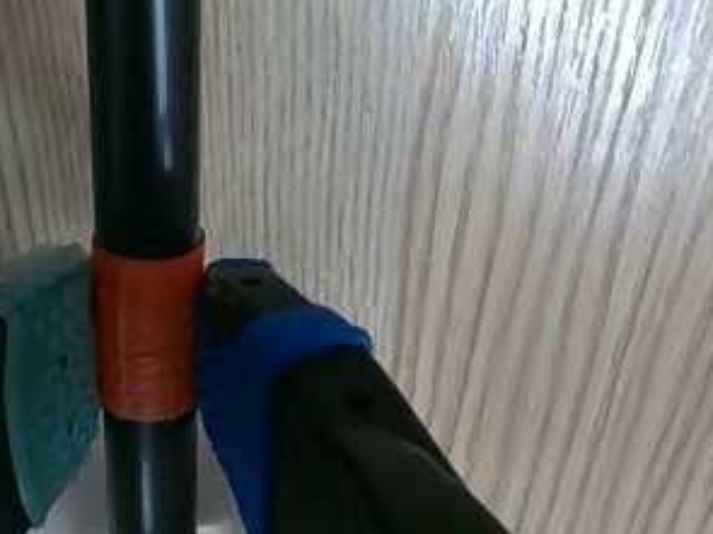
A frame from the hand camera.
1. Please report the distance between the lens and the black rod near (143,51). No need to be exact. Reply in plain English.
The camera is separated from the black rod near (143,51) by 9 centimetres.
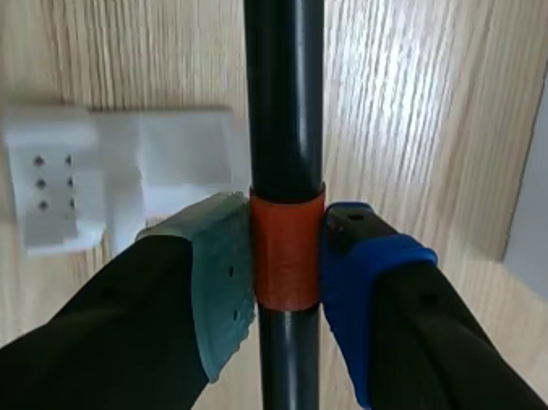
2. Please report the distance between the lens and the white plastic stand near (112,175). No need to be exact. Reply in plain English.
The camera is separated from the white plastic stand near (112,175) by 20 centimetres.
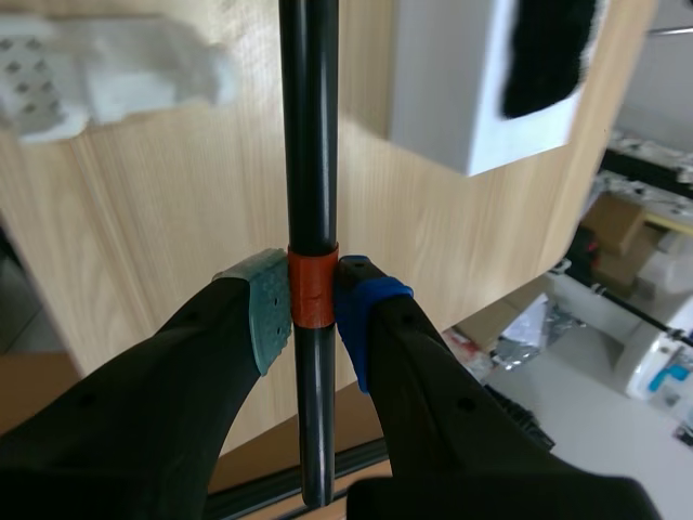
3. Please report the distance between the lens and the point at (439,280). No need to be exact. Reply in plain English.
The camera is separated from the point at (439,280) by 46 centimetres.
